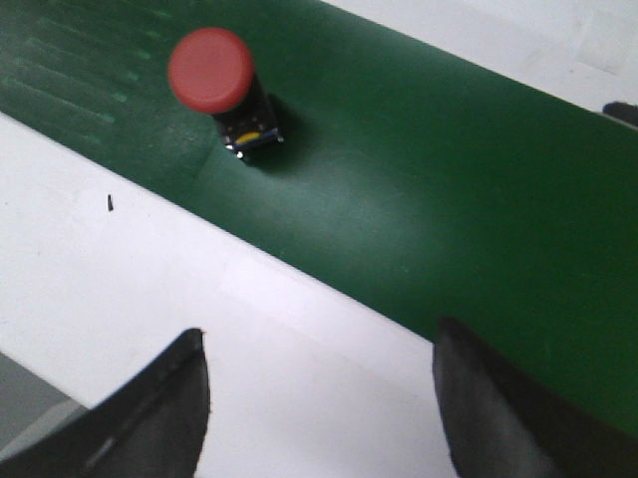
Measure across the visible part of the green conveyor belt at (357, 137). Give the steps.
True size ≈ 14.5 cm
Endpoints: (296, 266), (406, 37)
Size in the image = √((406 − 296)² + (266 − 37)²) = 254 px
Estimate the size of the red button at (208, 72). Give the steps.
True size ≈ 3.6 cm
Endpoints: (191, 108), (230, 31)
Size in the image = √((230 − 191)² + (108 − 31)²) = 86 px
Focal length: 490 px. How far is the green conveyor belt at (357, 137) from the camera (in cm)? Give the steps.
Distance = focal length × true size ÷ size in the image = 490 × 14.5 ÷ 254 = 28.0 cm
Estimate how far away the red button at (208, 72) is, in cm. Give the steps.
Distance = focal length × true size ÷ size in the image = 490 × 3.6 ÷ 86 = 20.5 cm
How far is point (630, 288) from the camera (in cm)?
25.1
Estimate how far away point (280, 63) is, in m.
0.292
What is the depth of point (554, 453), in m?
0.064
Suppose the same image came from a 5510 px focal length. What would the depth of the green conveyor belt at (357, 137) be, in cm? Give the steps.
Distance = focal length × true size ÷ size in the image = 5510 × 14.5 ÷ 254 = 314.5 cm
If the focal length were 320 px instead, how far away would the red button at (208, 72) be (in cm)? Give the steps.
Distance = focal length × true size ÷ size in the image = 320 × 3.6 ÷ 86 = 13.4 cm
